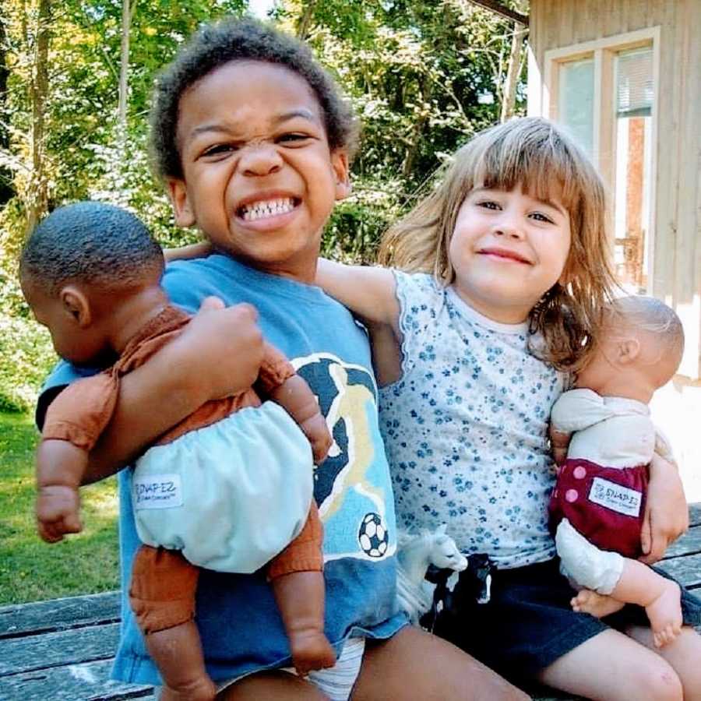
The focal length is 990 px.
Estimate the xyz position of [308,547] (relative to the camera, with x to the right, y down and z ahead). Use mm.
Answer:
(-62, 293, 1475)

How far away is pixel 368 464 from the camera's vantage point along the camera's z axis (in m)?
1.79

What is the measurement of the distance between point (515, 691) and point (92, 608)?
1.27 metres

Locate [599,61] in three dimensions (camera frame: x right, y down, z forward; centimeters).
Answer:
(179, -208, 716)

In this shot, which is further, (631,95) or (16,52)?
(16,52)

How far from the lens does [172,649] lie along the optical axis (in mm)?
1379

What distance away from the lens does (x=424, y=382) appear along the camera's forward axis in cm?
206

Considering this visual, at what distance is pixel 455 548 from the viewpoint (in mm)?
1950

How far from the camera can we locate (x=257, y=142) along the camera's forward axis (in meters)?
1.65

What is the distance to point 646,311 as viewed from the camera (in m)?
2.18

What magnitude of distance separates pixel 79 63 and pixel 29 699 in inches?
522

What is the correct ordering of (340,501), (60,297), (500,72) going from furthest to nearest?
(500,72), (340,501), (60,297)

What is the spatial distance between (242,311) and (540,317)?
889 millimetres

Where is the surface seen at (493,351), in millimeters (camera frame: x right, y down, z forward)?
(301, 2, 2096)

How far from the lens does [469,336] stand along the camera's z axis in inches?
82.5

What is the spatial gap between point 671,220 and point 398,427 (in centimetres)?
504

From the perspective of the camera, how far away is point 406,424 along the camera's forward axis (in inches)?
81.4

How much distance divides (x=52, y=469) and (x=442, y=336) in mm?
1002

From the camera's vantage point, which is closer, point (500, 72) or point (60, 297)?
point (60, 297)

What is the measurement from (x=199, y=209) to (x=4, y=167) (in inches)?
541

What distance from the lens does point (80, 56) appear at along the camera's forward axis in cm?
1394

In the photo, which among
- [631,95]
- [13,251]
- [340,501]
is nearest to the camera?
[340,501]

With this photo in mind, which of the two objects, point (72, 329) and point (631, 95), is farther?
point (631, 95)
